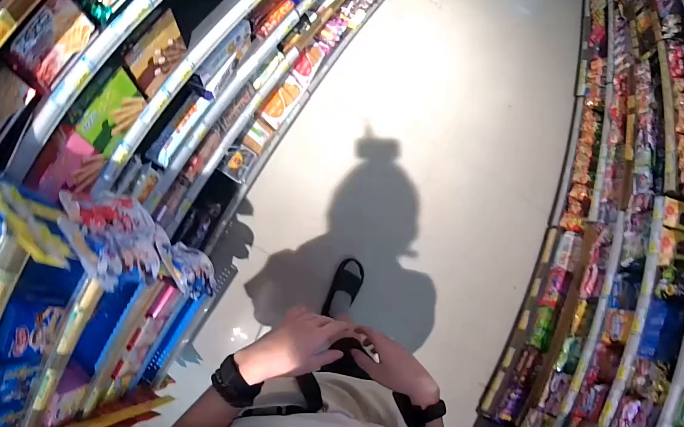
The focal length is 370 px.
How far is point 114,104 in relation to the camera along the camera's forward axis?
0.601m

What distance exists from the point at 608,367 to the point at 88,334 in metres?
1.428

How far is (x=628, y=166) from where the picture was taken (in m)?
1.253

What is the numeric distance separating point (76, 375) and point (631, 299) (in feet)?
5.341

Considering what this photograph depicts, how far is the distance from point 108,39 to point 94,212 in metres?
0.294

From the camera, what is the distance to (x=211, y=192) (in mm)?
1354

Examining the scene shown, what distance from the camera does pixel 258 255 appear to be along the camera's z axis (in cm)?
150.0

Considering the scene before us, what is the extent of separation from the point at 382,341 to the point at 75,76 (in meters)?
0.648

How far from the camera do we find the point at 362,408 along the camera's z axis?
1.716 ft

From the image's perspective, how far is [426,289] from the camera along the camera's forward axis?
1.526 metres

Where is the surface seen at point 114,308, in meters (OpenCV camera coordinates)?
(-0.476, 0.194, 0.654)

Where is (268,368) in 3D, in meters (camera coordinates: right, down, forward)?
(-0.090, 0.189, 0.420)

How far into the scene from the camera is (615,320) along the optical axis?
0.946m

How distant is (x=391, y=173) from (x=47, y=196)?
132.7 cm

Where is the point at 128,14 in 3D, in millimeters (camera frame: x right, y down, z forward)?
(-367, -348, 497)

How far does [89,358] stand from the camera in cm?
61.2

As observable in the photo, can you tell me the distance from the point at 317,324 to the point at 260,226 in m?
1.078

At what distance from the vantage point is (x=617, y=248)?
1.107 m
